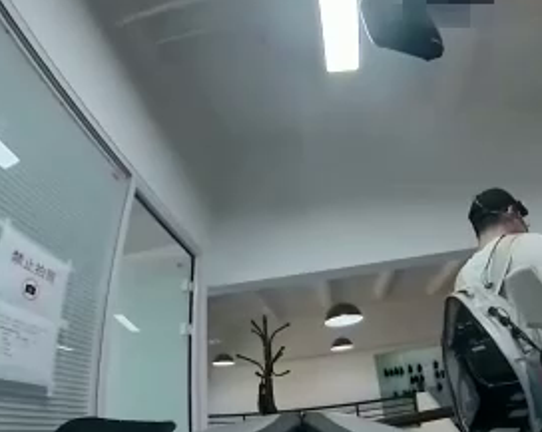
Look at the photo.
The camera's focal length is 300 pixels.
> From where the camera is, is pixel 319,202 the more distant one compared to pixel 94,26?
Yes.
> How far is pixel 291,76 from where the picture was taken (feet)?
I'd say 8.1ft.
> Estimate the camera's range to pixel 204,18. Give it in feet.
Roughly 6.4ft.
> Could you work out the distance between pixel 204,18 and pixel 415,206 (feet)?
Roughly 7.0ft in a straight line.
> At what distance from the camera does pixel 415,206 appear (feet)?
Maybe 7.8ft.
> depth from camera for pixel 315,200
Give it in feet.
It's about 8.5ft away.
